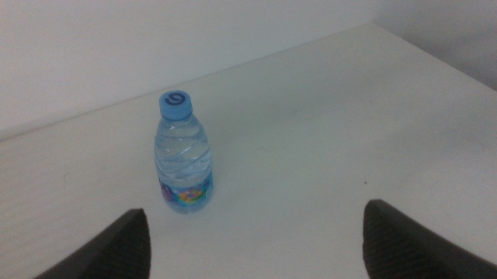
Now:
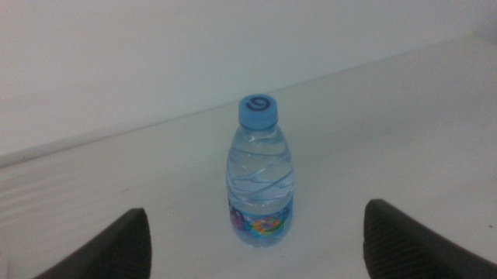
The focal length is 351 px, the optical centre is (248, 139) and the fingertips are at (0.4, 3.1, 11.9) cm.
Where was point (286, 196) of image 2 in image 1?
[205, 171]
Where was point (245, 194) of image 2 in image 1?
[171, 172]
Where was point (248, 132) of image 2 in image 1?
[169, 122]
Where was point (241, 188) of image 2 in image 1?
[167, 168]
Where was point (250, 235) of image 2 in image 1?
[179, 205]
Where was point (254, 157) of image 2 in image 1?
[175, 142]
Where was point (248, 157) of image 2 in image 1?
[170, 142]
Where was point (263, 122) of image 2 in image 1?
[180, 114]
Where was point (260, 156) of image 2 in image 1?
[180, 140]
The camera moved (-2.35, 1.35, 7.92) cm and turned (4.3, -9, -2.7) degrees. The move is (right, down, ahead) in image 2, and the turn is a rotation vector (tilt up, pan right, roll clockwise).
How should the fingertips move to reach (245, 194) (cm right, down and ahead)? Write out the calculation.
Same point in image 1: (171, 172)
Lens distortion: small
Without the rotation = (171, 172) rotated by (-4.3, 9, 2.7) degrees = (225, 195)
Disparity in x = 225 - 245 = -20 px
Pixels from centre = 225 - 248 = -23 px
Depth = (focal length * move right - pixels from centre * move ahead) / disparity = (351 * (-2.35) - (-23) * 7.92) / (-20) = (-824.85 - (-182.16)) / (-20) = -642.69 / (-20) = 32.1 cm
Right of the camera = (x - centre x) * depth / focal length = (245 - 248) * 32.1 / 351 = -0.3 cm
Down from the camera = (y - centre y) * depth / focal length = (194 - 139) * 32.1 / 351 = 5.0 cm
From the fingertips = (right, down, depth) - fingertips = (-0.3, 5.0, 32.1) - (0.4, 3.1, 11.9) = (-0.7, 1.9, 20.2) cm
Would closing now pinch that exact spot? no
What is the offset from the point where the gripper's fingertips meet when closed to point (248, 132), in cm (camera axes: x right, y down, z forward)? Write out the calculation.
Same point in image 1: (169, 122)
Lens distortion: small
Without the rotation = (169, 122) rotated by (-4.3, 9, 2.7) degrees = (226, 146)
Disparity in x = 226 - 248 = -22 px
Pixels from centre = 226 - 248 = -22 px
Depth = (focal length * move right - pixels from centre * move ahead) / disparity = (351 * (-2.35) - (-22) * 7.92) / (-22) = (-824.85 - (-174.24)) / (-22) = -650.61 / (-22) = 29.6 cm
Right of the camera = (x - centre x) * depth / focal length = (248 - 248) * 29.6 / 351 = 0.0 cm
Down from the camera = (y - centre y) * depth / focal length = (132 - 139) * 29.6 / 351 = -0.6 cm
From the fingertips = (right, down, depth) - fingertips = (0.0, -0.6, 29.6) - (0.4, 3.1, 11.9) = (-0.4, -3.7, 17.7) cm
Would closing now pinch that exact spot? no
